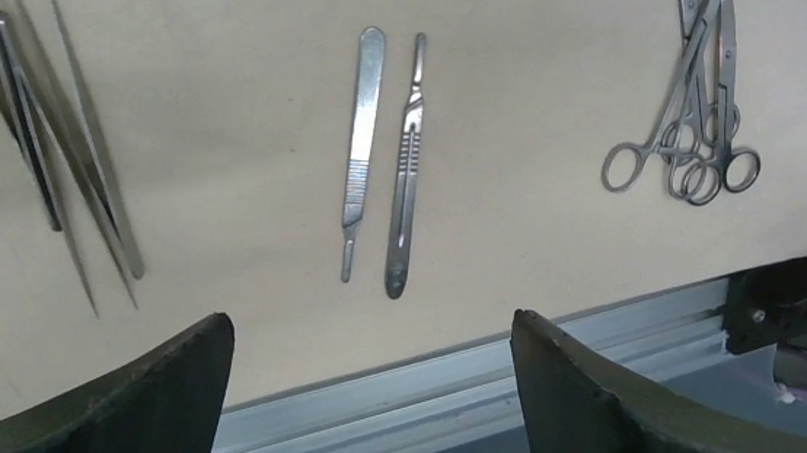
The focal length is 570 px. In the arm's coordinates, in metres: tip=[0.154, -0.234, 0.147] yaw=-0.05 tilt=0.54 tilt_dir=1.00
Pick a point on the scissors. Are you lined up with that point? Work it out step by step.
Scissors: pixel (678, 99)
Spot straight below the gripper: (302, 176)
Gap right in the image ≈ 0.211 m
Gap up in the image ≈ 0.028 m
Image right, in the arm's axes = (cos(yaw), sin(yaw)) = (cos(-0.05), sin(-0.05)) = (0.999, -0.050)
Image up, in the arm's axes = (-sin(yaw), cos(yaw)) = (0.050, 0.999)
Move = gap right × image right + gap up × image up = 0.211 × (0.999, -0.050) + 0.028 × (0.050, 0.999) = (0.212, 0.017) m
Goal = tip + move = (0.154, -0.234) + (0.212, 0.017) = (0.366, -0.217) m
Length of the move = √(0.212² + 0.017²) = 0.213 m
Lined up (within 0.02 m)? 0.213 ≥ 0.02, so no
